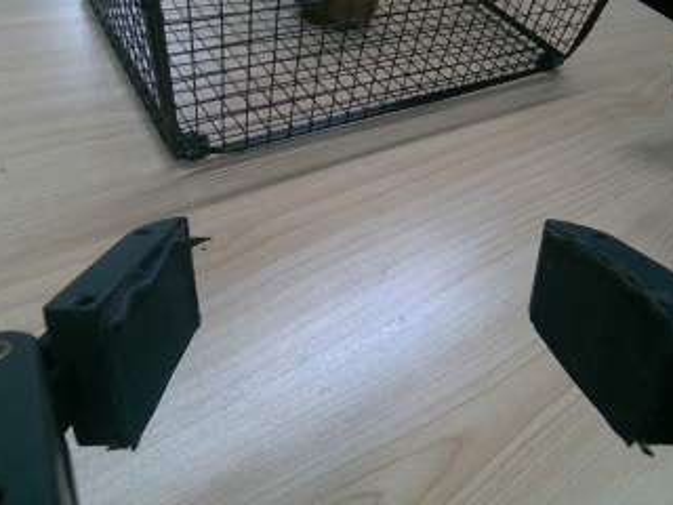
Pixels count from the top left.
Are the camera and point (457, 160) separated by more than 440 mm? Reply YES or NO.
NO
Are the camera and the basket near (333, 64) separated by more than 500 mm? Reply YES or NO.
NO
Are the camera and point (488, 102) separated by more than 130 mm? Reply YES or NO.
YES
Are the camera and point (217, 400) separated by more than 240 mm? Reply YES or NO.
NO
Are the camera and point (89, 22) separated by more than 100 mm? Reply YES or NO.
YES
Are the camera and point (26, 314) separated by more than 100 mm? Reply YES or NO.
YES
